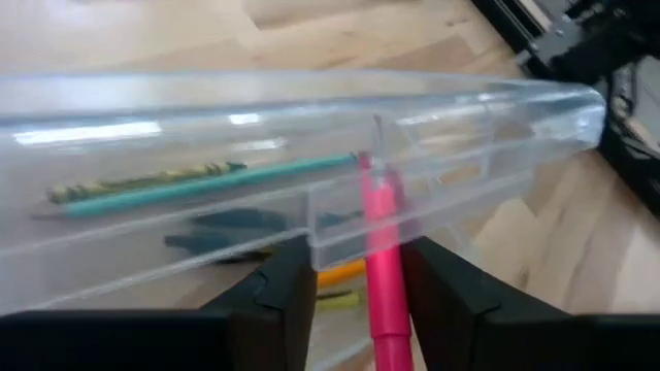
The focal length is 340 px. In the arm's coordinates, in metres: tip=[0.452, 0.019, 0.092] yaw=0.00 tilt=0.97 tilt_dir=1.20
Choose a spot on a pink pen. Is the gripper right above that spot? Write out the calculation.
Pink pen: pixel (382, 247)
Spot straight below the gripper: (363, 246)
Offset right in the picture: about -0.006 m (measured in the arm's xy plane; from this camera angle, the point appears right of the landing spot)
Offset up in the picture: about -0.008 m
Picture right, in the arm's axes = (cos(yaw), sin(yaw)) = (cos(0.00), sin(0.00)) = (1.000, 0.000)
Picture up, in the arm's axes = (-sin(yaw), cos(yaw)) = (0.000, 1.000)
Move = offset right * picture right + offset up * picture up = -0.006 * (1.000, 0.000) + (-0.008) * (0.000, 1.000) = (-0.006, -0.008) m
New position = tip + move = (0.452, 0.019) + (-0.006, -0.008) = (0.446, 0.011) m
Length of the move = sqrt((-0.006)^2 + (-0.008)^2) = 0.010 m
Lined up (within 0.02 m)? 0.010 < 0.02, so yes
